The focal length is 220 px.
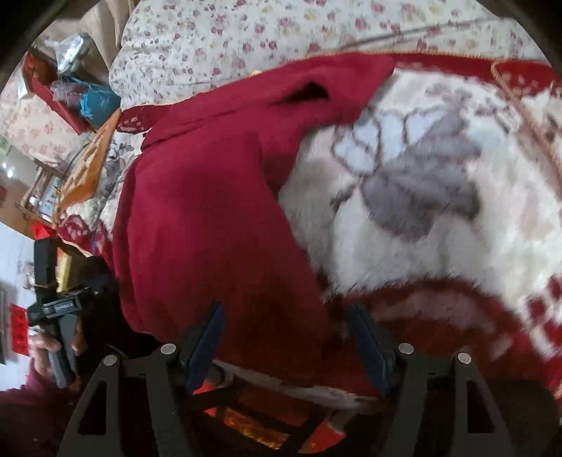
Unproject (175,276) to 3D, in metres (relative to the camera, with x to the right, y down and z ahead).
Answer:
(-0.090, 0.023, 0.165)

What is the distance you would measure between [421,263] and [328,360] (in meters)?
0.079

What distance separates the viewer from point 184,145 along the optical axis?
0.730ft

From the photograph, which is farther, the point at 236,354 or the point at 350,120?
the point at 350,120

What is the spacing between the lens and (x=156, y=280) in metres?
0.178

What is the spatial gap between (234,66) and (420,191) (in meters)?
0.519

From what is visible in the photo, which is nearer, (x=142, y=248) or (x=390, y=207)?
(x=390, y=207)

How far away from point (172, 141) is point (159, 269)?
0.193 m

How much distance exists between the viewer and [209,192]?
0.169 m

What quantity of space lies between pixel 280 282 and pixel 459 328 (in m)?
0.111

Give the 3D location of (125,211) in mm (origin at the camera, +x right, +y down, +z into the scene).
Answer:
(-233, -56, 256)

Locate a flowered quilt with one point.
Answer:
[266, 31]

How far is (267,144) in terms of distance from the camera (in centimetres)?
16.8

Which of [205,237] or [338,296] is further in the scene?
[205,237]

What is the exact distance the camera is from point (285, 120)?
0.170 m

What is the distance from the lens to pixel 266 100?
0.628 ft

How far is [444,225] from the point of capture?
10.5cm

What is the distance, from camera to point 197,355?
0.232ft
